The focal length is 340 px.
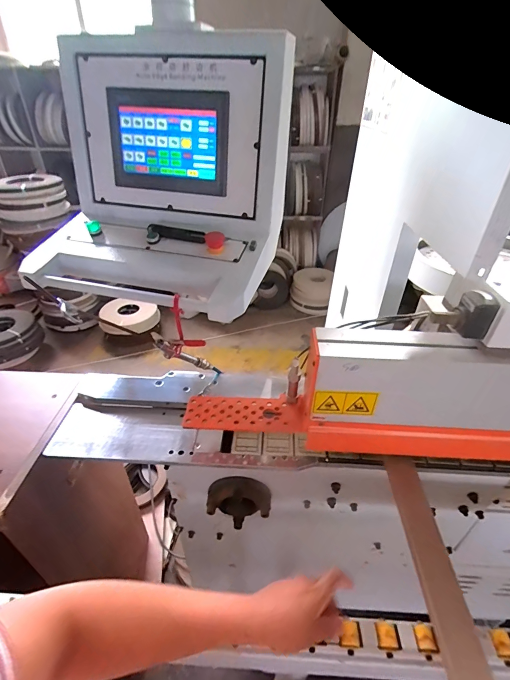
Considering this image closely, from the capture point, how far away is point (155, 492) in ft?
4.946

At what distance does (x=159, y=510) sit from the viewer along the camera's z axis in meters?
1.483

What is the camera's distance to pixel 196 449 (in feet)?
2.236

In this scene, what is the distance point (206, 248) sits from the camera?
74.0 centimetres

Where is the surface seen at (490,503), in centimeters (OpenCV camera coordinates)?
(50.0, 34.8, 72.2)

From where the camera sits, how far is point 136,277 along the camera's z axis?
2.693ft

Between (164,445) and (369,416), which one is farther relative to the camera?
(164,445)

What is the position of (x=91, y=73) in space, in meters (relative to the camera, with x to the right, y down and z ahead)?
(-0.352, -0.575, 0.733)

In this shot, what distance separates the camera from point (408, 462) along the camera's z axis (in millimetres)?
648

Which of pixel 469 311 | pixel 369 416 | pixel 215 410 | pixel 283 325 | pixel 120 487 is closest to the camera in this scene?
pixel 469 311

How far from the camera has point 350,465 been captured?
670 mm

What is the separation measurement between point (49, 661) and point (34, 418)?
52.7 centimetres

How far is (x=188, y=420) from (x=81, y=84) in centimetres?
74.0

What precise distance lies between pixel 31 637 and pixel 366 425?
0.507m

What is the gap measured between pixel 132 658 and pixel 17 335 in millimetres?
2524

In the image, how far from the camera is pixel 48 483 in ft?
2.560

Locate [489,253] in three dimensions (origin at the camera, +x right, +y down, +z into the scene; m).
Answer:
(0.277, -0.102, 0.401)

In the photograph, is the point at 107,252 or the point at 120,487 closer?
the point at 107,252

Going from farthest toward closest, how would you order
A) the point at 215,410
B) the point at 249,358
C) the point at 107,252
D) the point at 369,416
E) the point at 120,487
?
1. the point at 249,358
2. the point at 120,487
3. the point at 107,252
4. the point at 215,410
5. the point at 369,416

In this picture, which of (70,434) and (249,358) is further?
(249,358)

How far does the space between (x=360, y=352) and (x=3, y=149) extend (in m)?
2.666

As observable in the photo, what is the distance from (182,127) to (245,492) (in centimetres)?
76.3

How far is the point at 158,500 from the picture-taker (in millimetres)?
1496
